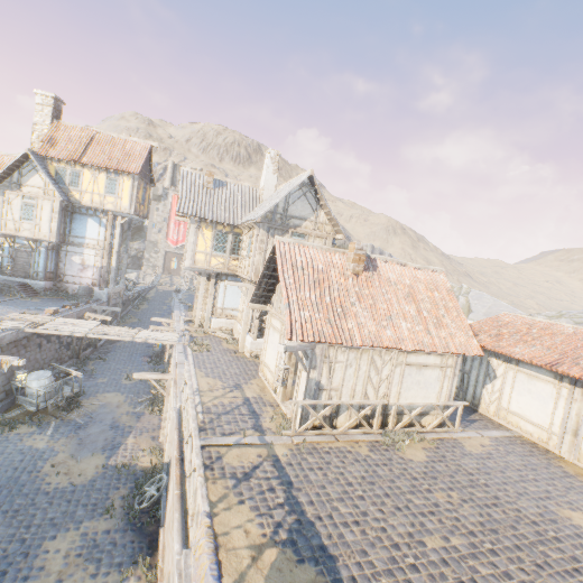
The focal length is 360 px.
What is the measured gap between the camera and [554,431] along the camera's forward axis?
12377 millimetres

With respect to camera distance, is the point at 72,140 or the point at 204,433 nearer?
the point at 204,433

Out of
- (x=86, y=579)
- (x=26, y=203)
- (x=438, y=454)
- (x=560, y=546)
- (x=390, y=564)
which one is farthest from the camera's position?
(x=26, y=203)

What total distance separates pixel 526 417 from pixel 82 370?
76.9 ft

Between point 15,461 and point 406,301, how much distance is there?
15215 millimetres

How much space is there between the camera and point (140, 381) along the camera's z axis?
22.2 meters

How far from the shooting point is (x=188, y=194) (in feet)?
72.9

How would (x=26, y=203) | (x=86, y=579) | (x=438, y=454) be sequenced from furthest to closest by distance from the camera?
(x=26, y=203) > (x=438, y=454) > (x=86, y=579)

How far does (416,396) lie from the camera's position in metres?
12.4

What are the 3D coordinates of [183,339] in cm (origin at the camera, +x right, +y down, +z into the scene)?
(-581, 262, 1988)

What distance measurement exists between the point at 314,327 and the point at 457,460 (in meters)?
6.07

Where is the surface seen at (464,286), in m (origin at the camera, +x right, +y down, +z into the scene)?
(21.12, -0.57, 42.29)

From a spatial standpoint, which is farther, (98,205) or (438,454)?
(98,205)

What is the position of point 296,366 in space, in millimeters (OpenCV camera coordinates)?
(291, 3566, 17022)

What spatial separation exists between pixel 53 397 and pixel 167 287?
1161 inches

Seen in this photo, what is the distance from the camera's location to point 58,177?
27297 mm

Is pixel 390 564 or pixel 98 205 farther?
pixel 98 205

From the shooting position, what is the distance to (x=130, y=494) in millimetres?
12215

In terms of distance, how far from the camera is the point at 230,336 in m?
22.1

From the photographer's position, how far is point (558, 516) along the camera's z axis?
8.51 metres

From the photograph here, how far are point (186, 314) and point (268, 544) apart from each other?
2356 cm

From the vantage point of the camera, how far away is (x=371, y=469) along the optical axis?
9.58 m

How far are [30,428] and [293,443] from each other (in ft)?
39.3
